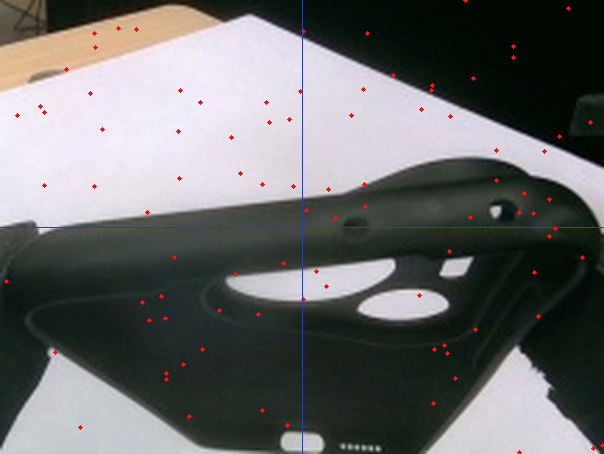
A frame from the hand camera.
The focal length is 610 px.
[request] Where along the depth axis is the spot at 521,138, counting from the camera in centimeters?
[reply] 56.5 cm
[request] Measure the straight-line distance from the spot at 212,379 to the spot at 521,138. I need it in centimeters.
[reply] 52.3 cm
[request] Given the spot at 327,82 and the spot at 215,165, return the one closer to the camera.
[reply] the spot at 215,165
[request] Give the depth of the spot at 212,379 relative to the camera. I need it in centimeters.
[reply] 9.7 cm
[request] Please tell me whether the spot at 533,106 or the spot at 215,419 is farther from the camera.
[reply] the spot at 533,106
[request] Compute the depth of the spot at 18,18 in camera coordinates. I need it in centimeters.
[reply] 202.2 cm
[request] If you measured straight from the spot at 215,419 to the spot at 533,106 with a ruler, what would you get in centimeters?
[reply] 104.0 cm
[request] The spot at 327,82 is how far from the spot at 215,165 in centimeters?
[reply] 19.2 cm
